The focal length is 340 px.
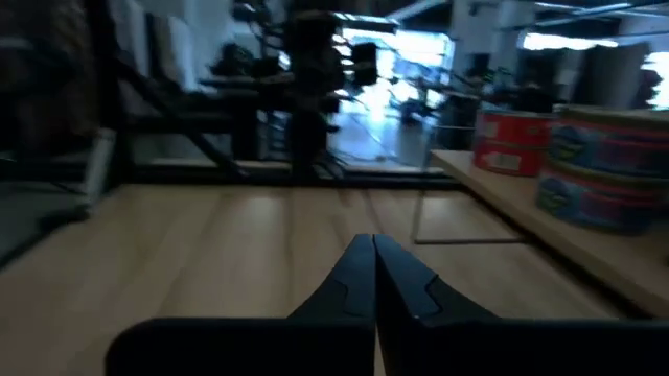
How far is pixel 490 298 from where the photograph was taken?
403 millimetres

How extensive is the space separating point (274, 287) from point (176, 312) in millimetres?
104

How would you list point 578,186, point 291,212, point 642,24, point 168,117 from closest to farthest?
point 578,186
point 291,212
point 168,117
point 642,24

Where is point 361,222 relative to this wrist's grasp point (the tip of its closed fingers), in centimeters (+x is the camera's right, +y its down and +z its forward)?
(2.9, 3.7, 46.2)

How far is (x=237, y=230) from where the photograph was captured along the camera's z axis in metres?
0.52

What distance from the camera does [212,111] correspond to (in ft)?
3.95

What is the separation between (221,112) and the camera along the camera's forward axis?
1.20 meters

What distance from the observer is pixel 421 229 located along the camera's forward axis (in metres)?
0.57

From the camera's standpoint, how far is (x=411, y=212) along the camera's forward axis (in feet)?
2.07

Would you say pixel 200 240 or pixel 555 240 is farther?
pixel 200 240

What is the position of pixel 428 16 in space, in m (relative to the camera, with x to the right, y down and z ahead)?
(1.236, -2.371, 4.607)

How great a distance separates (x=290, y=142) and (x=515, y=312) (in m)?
0.49

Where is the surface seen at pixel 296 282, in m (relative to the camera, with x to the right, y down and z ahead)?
(-0.049, 0.110, 0.403)

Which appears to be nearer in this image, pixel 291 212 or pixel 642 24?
pixel 291 212

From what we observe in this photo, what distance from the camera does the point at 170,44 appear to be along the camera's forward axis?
3.39 metres

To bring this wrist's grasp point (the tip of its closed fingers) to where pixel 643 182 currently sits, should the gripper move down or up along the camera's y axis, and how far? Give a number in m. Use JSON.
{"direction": "up", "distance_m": 0.024}

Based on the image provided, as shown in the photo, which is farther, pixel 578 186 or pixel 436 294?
pixel 578 186

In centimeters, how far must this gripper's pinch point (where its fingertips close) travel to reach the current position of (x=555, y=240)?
20.2

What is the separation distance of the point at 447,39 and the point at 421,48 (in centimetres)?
36.2

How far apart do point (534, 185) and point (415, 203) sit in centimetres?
33.7

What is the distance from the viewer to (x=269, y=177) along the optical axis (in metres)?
0.71

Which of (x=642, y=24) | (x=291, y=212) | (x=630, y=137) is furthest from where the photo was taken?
(x=642, y=24)

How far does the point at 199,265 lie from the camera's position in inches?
16.55

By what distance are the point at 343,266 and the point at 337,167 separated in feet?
2.33

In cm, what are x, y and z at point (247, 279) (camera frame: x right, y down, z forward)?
(-10.7, 10.6, 40.2)

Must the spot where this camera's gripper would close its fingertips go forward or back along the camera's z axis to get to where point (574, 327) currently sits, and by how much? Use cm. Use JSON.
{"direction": "back", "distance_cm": 7.5}

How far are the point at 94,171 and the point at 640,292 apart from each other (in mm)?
718
